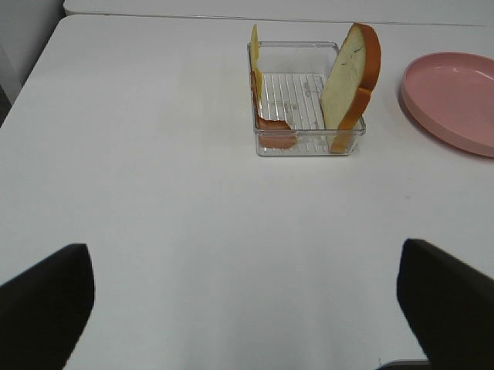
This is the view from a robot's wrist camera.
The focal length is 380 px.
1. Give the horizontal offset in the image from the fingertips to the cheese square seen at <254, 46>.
Approximately 0.018 meters to the right.
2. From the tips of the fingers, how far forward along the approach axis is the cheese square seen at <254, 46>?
I'd say 0.444 meters.
